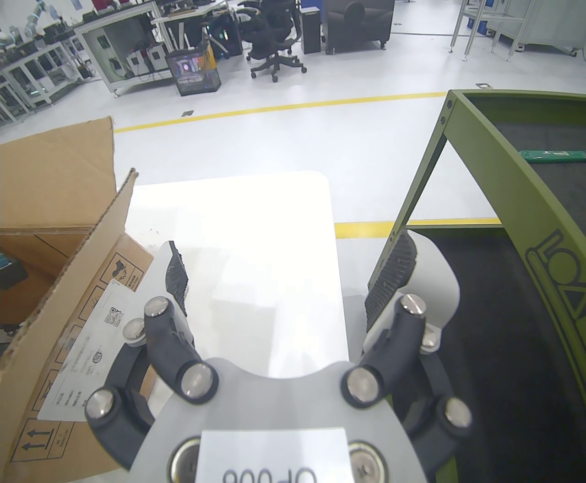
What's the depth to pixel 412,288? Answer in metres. 0.081
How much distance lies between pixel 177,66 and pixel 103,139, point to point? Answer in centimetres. 297.7
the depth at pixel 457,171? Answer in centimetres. 127.9
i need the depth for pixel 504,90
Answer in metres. 0.291
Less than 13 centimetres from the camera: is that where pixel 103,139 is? no
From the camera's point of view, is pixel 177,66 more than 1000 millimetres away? yes
